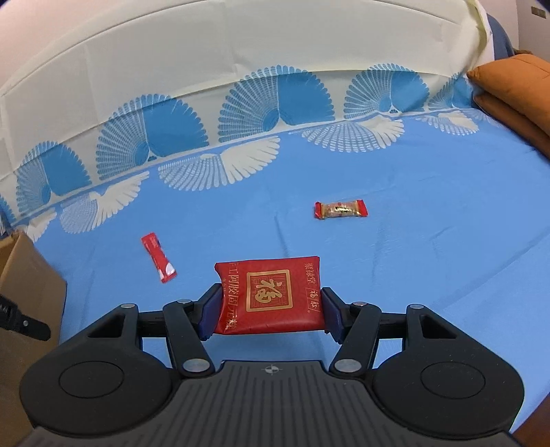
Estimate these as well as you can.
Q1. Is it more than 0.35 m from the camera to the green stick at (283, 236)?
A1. This photo doesn't show any green stick.

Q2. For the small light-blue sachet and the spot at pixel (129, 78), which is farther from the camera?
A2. This image doesn't seem to have a small light-blue sachet in it.

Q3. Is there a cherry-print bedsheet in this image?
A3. no

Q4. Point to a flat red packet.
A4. (268, 297)

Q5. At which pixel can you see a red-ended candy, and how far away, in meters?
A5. (341, 210), 0.34 m

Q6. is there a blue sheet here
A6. yes

